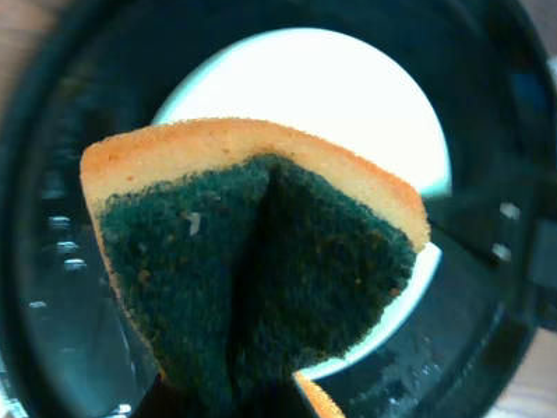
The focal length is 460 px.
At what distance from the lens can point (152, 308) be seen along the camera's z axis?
6.1cm

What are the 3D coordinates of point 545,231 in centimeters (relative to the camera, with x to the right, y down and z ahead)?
(11.9, 1.0, 22.0)

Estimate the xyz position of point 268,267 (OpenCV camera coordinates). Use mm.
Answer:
(-2, 9, 68)

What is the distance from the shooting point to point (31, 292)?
0.204 meters

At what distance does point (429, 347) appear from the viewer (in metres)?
0.327

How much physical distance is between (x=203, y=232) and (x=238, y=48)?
7.40 inches

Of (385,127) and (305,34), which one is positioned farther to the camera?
(385,127)

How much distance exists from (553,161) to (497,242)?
144 millimetres

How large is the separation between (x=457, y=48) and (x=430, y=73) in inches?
0.94

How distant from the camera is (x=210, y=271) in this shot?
0.211 ft

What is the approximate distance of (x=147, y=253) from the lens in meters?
0.059

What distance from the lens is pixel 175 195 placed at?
59 millimetres

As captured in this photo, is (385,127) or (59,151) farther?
(385,127)

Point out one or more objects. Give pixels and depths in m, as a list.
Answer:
- plate (360, 95): 0.265 m

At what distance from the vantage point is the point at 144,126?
0.704ft

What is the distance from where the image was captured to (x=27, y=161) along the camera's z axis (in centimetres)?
19.3

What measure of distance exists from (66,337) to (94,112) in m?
0.112

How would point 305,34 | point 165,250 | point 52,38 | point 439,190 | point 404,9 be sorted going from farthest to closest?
point 439,190
point 404,9
point 305,34
point 52,38
point 165,250
